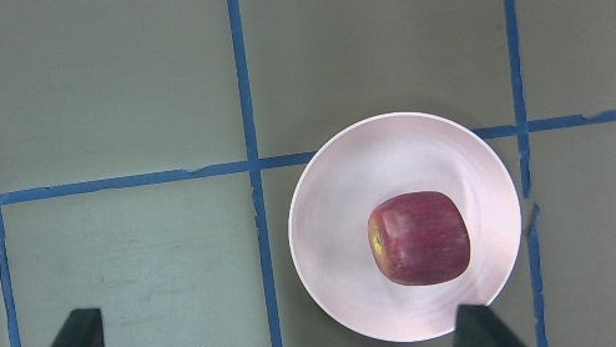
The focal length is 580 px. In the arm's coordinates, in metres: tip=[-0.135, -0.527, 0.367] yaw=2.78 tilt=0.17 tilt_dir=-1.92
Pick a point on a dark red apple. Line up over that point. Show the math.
Dark red apple: pixel (418, 237)
Where the gripper would land: (259, 207)
Offset right in the picture ≈ 0.120 m
Offset up in the picture ≈ -0.017 m
Picture right, in the arm's axes = (cos(yaw), sin(yaw)) = (cos(2.78), sin(2.78)) = (-0.935, 0.354)
Picture up, in the arm's axes = (-sin(yaw), cos(yaw)) = (-0.354, -0.935)
Move = offset right * picture right + offset up * picture up = 0.120 * (-0.935, 0.354) + (-0.017) * (-0.354, -0.935) = (-0.106, 0.058) m
New position = tip + move = (-0.135, -0.527) + (-0.106, 0.058) = (-0.241, -0.469) m
Distance to move = sqrt((-0.106)^2 + 0.058^2) = 0.121 m
Lined up already (within 0.02 m)? 0.121 >= 0.02, so no
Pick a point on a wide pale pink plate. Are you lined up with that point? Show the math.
Wide pale pink plate: pixel (390, 156)
Where the gripper would land: (259, 207)
Offset right in the picture ≈ 0.116 m
Offset up in the picture ≈ 0.045 m
Picture right, in the arm's axes = (cos(yaw), sin(yaw)) = (cos(2.78), sin(2.78)) = (-0.935, 0.354)
Picture up, in the arm's axes = (-sin(yaw), cos(yaw)) = (-0.354, -0.935)
Move = offset right * picture right + offset up * picture up = 0.116 * (-0.935, 0.354) + 0.045 * (-0.354, -0.935) = (-0.124, -0.001) m
New position = tip + move = (-0.135, -0.527) + (-0.124, -0.001) = (-0.259, -0.528) m
Distance to move = sqrt((-0.124)^2 + (-0.001)^2) = 0.124 m
Lined up (within 0.02 m)? 0.124 >= 0.02, so no
